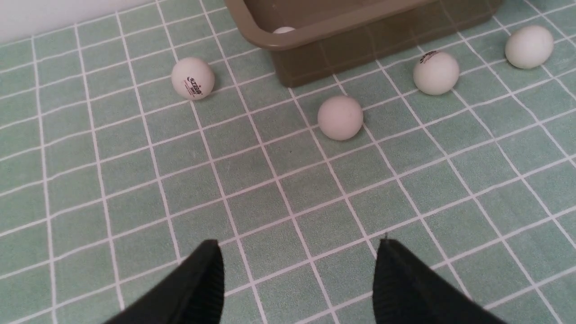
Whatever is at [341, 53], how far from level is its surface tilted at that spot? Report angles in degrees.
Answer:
~75 degrees
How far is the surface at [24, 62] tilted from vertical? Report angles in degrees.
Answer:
~90 degrees
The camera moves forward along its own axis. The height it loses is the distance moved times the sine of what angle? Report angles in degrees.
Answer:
~59 degrees
